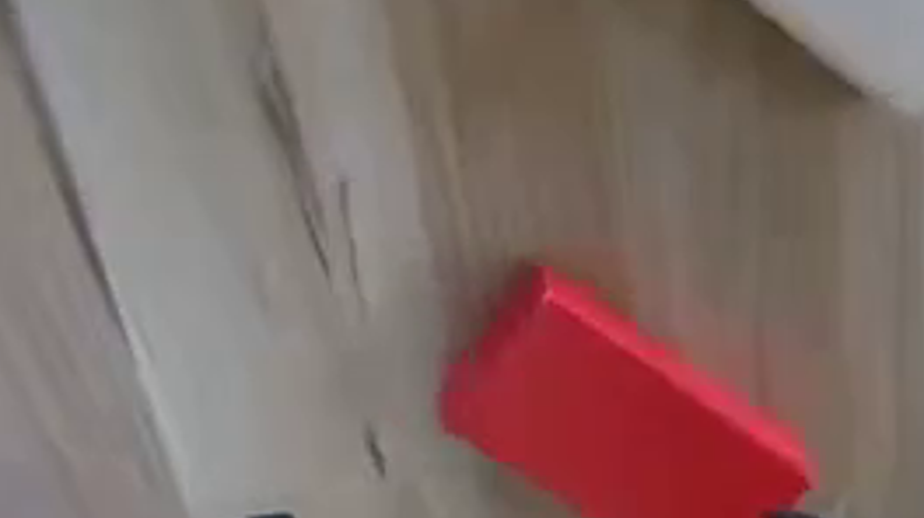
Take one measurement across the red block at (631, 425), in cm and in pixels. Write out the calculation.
Actual size: about 3.1 cm
Edge pixels: (577, 504), (678, 357)
Size in pixels = sqrt((678 - 577)^2 + (504 - 357)^2) = 178 px
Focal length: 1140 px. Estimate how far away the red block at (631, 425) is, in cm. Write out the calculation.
Depth = focal length * actual size / size in pixels = 1140 * 3.1 / 178 = 19.9 cm
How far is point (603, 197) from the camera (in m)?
0.193
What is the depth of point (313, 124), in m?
0.187
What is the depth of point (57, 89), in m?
0.183
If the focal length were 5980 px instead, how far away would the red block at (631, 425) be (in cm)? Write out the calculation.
Depth = focal length * actual size / size in pixels = 5980 * 3.1 / 178 = 104.1 cm
